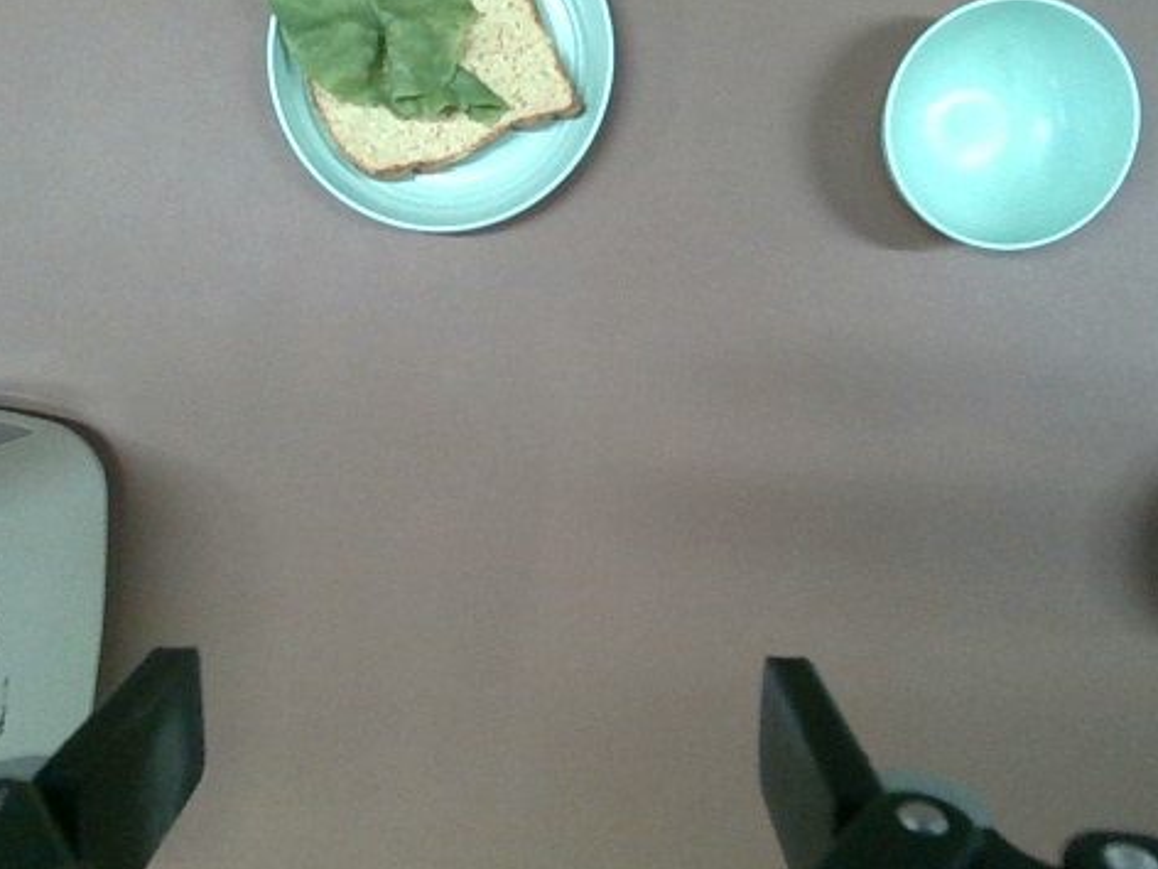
Input: Should the green bowl @ (x=1012, y=106) be moved right or left so that it lands in the horizontal middle of the photo?
Output: left
Input: Is the green bowl @ (x=1012, y=106) less than 30 centimeters in width? Reply YES or NO.
Output: YES
